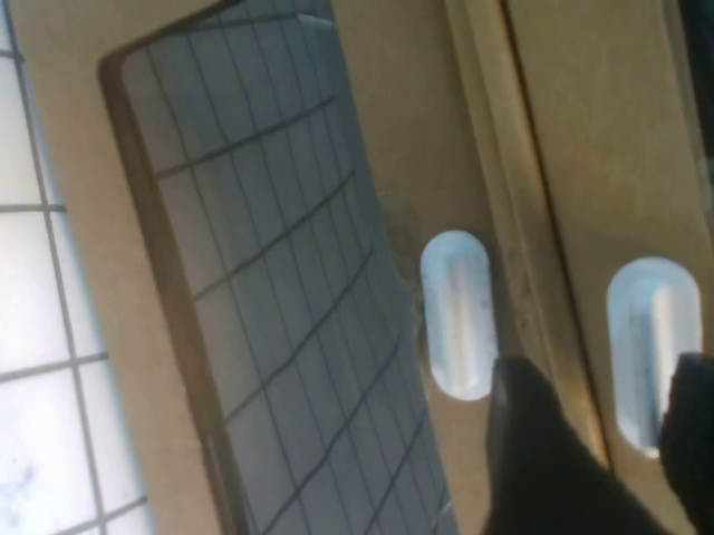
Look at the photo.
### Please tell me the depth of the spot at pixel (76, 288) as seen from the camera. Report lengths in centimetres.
About 21.5cm.

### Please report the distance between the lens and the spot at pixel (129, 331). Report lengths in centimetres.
Approximately 20.5cm.

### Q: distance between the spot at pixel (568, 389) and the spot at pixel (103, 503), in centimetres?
Around 14.5cm.

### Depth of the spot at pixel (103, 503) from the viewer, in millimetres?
Maybe 209mm.

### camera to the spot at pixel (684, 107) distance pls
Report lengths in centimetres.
Around 12.7cm.

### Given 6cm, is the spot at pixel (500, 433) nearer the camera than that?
No.

